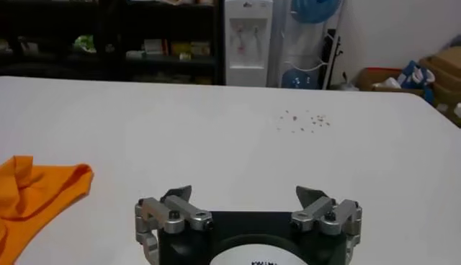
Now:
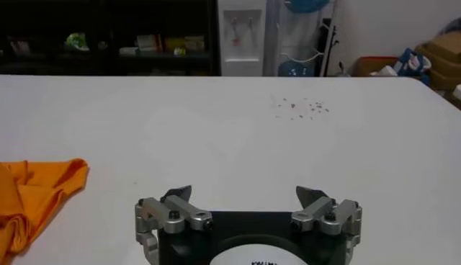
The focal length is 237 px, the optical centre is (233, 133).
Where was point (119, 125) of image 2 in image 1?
[123, 131]
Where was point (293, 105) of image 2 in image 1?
[295, 118]
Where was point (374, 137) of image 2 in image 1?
[374, 152]
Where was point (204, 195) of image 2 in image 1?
[205, 205]
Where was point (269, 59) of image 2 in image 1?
[274, 67]
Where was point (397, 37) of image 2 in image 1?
[402, 49]
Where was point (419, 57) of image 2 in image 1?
[423, 70]
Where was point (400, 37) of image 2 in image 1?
[404, 50]
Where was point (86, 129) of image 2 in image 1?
[92, 134]
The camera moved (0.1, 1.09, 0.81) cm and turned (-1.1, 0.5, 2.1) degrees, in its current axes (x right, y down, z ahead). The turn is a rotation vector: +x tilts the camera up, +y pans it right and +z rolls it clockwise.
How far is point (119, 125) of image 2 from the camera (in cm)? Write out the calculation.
Same point in image 1: (123, 131)
Lens distortion: small
Without the rotation = (123, 131) rotated by (1.1, -0.5, -2.1) degrees = (120, 131)
Parallax in y = 131 − 125 = 6 px, too small to triangulate
Depth ≈ 46.2 cm
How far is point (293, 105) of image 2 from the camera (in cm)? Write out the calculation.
Same point in image 1: (295, 118)
Lens distortion: small
Without the rotation = (295, 118) rotated by (1.1, -0.5, -2.1) degrees = (292, 111)
Parallax in y = 111 − 105 = 6 px, too small to triangulate
Depth ≈ 50.8 cm
